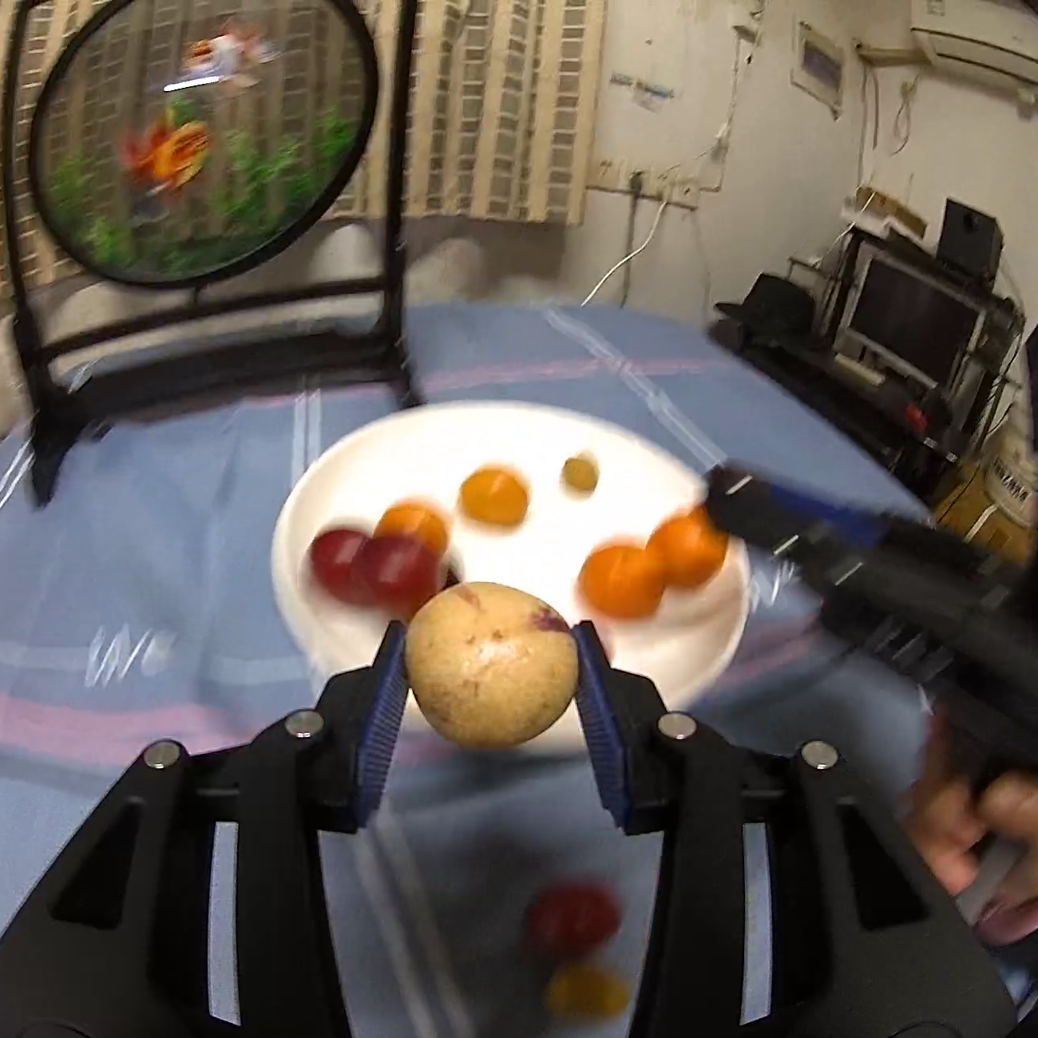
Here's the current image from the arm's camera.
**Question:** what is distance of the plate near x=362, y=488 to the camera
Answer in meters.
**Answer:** 0.293

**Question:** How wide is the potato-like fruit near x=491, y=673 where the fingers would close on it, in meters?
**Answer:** 0.037

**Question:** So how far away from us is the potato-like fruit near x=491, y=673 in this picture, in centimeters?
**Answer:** 9.6

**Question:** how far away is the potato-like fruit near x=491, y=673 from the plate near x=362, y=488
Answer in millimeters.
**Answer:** 217

